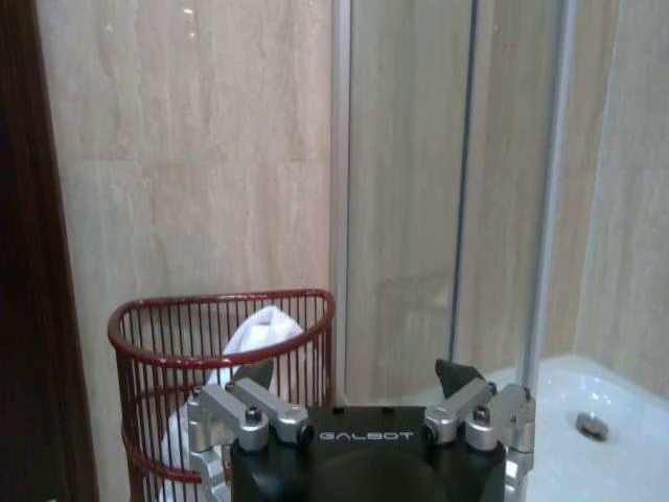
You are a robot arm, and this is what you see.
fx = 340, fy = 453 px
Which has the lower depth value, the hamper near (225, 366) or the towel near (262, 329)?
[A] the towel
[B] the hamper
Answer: B
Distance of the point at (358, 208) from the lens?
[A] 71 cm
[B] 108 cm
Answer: A
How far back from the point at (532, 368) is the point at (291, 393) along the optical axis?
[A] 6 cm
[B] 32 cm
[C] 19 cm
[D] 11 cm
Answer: C
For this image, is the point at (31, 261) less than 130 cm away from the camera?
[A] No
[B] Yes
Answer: B
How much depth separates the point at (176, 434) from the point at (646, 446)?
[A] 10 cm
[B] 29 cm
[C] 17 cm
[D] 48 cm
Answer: B
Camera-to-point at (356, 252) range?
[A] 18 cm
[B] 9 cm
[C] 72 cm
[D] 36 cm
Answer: C
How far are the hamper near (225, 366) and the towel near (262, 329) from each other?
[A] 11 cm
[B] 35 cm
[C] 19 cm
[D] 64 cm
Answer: A
